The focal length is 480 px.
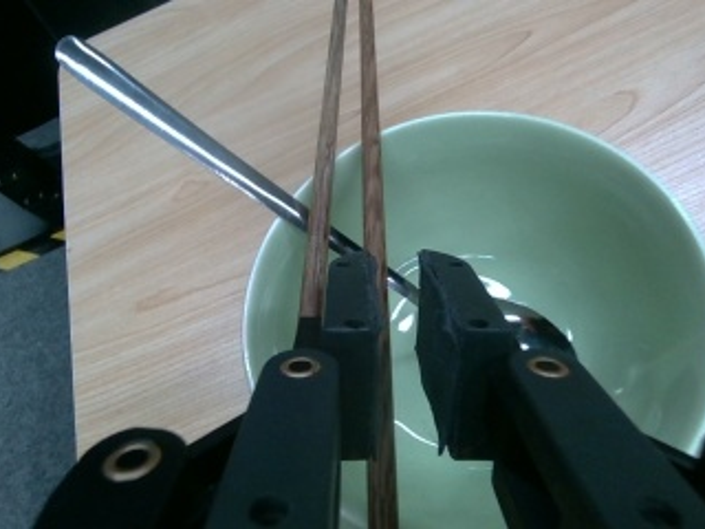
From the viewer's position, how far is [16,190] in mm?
1141

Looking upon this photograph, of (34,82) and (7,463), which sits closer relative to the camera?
(7,463)

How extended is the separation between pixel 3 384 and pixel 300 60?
3.528 feet

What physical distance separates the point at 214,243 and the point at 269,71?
0.384 feet

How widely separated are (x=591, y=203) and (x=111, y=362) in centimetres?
21.0

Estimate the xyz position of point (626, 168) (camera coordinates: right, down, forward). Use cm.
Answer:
(7.5, -2.6, 13.1)

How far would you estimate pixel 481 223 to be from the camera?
0.18 m

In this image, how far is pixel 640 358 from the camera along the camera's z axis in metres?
0.14

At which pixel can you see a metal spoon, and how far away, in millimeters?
(179,133), 136 millimeters

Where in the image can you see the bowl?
(567, 234)

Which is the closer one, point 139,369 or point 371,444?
point 371,444

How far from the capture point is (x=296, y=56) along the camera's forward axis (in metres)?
0.29

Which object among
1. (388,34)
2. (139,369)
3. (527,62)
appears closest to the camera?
(139,369)

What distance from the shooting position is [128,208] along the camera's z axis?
263 mm

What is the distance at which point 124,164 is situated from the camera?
27.9 cm

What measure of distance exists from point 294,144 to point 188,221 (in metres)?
0.07

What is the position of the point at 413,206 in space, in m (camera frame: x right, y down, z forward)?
(0.022, -0.021, 0.172)

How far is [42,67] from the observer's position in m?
1.09

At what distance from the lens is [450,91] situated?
24.8cm
